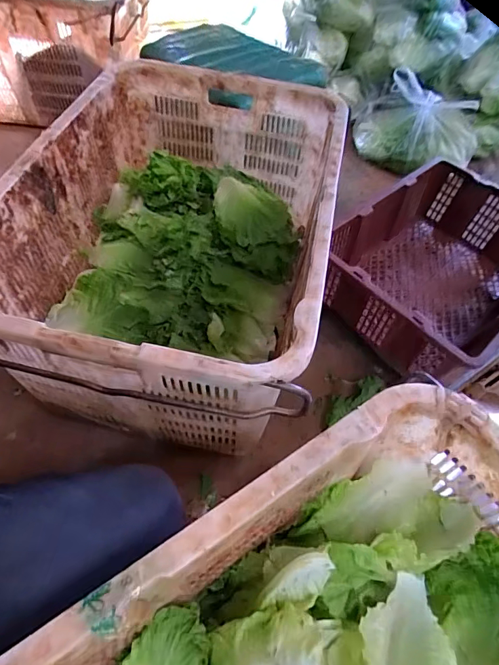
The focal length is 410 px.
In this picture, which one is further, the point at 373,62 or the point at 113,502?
the point at 373,62

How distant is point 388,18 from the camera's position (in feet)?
4.871

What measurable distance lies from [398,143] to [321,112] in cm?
60.4

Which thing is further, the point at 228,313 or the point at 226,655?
the point at 228,313

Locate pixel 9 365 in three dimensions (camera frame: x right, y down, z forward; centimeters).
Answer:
(-31.0, 4.2, 53.5)

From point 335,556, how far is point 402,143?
127.7cm

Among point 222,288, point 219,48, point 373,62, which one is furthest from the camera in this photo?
point 373,62

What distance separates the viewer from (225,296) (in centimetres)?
80.2

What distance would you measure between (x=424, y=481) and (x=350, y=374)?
39.6 cm

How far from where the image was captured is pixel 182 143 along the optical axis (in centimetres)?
97.8

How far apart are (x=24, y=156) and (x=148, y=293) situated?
29.2cm

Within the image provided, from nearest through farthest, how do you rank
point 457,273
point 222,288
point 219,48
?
point 222,288
point 457,273
point 219,48

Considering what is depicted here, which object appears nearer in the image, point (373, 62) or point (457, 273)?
point (457, 273)

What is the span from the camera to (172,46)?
1.137 m

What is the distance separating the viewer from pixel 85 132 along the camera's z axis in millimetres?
769

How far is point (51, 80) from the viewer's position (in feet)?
4.153

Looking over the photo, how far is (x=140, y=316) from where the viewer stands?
0.762 m

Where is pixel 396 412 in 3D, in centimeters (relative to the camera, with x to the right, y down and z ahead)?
(15.0, 8.2, 42.0)

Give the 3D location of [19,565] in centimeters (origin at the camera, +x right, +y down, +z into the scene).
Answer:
(-18.6, 18.8, 33.4)

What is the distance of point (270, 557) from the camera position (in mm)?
476

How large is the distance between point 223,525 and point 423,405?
0.230m

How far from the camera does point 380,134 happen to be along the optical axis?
1.351 meters

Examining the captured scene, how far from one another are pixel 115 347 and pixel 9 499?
172 mm
